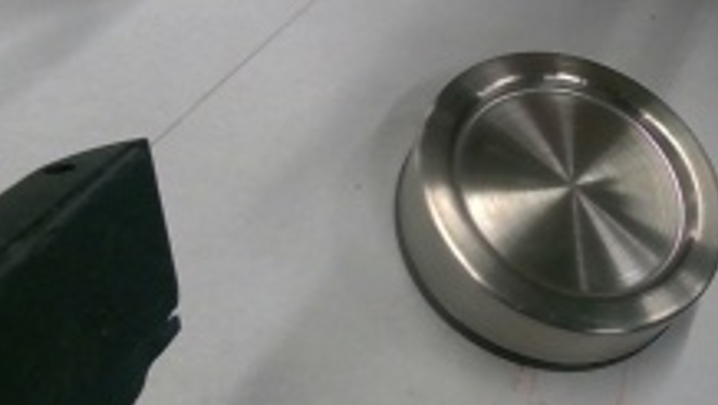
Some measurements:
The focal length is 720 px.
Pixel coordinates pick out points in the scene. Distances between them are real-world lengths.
- The spot at pixel (x=377, y=291) to the spot at pixel (x=634, y=31), how far? A rough figure will do. Answer in a sentence.
- The vector from the spot at pixel (x=377, y=291) to the spot at pixel (x=634, y=31) has a length of 0.12 metres.
- Kindly provide the distance between the spot at pixel (x=449, y=347) and the spot at pixel (x=410, y=172). A rough figure will do. Answer in a sentence.
- A straight line from the spot at pixel (x=449, y=347) to the spot at pixel (x=410, y=172) would be 0.04 metres long.
- Does the spot at pixel (x=370, y=169) appear closer to the camera than the spot at pixel (x=650, y=268) in this picture? True or false?
- False
- Estimate the distance between the camera and the spot at pixel (x=340, y=370). A rough figure will do. Answer in a sentence.
- Along the camera's viewing axis, the spot at pixel (x=340, y=370) is 0.14 metres out.
- which is nearer, the spot at pixel (x=449, y=347) or the spot at pixel (x=634, y=31)
Answer in a sentence.
- Of the two, the spot at pixel (x=449, y=347) and the spot at pixel (x=634, y=31), the one nearest the camera is the spot at pixel (x=449, y=347).
- the depth at the spot at pixel (x=377, y=291)? A rough figure will do. Answer in a sentence.
- The picture puts the spot at pixel (x=377, y=291) at a depth of 0.15 metres.
- Please determine how far apart the spot at pixel (x=340, y=370) and the spot at pixel (x=650, y=268) are. A rough figure will do. Answer in a sentence.
- A string stretched from the spot at pixel (x=340, y=370) to the spot at pixel (x=650, y=268) would measure 0.07 metres.
